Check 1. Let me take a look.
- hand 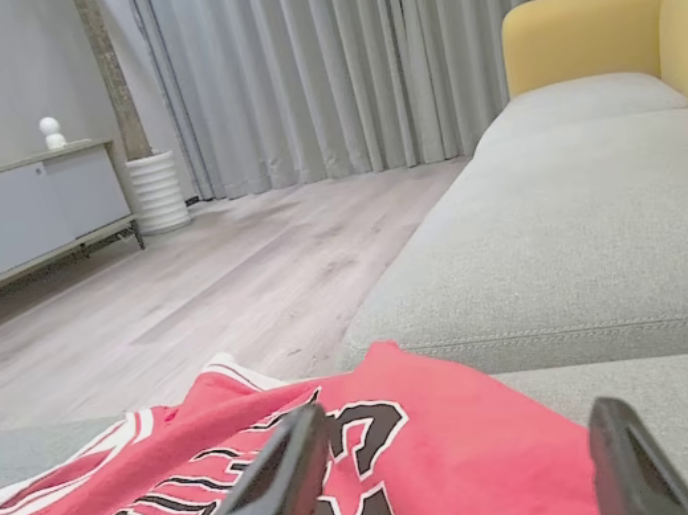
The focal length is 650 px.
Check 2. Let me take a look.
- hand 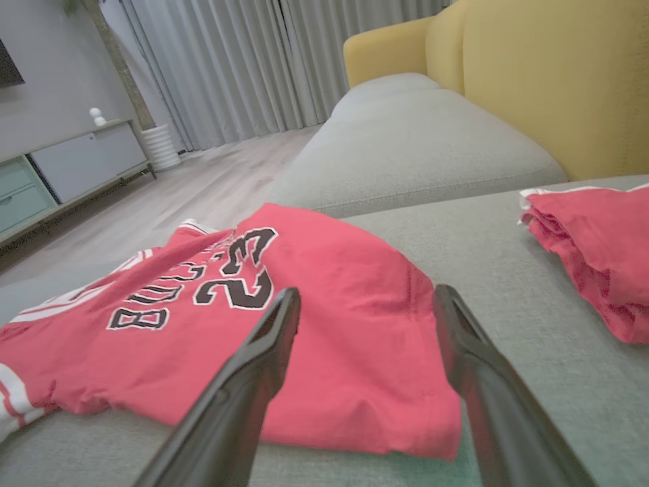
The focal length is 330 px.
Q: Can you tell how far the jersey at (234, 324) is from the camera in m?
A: 0.25 m
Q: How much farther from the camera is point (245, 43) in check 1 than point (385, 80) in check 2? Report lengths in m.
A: 1.63 m
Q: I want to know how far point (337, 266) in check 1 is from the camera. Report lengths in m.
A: 2.13 m
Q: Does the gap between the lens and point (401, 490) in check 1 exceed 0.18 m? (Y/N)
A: Y
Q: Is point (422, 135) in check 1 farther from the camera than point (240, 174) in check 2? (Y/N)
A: Y
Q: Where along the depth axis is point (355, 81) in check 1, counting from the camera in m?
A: 3.71 m
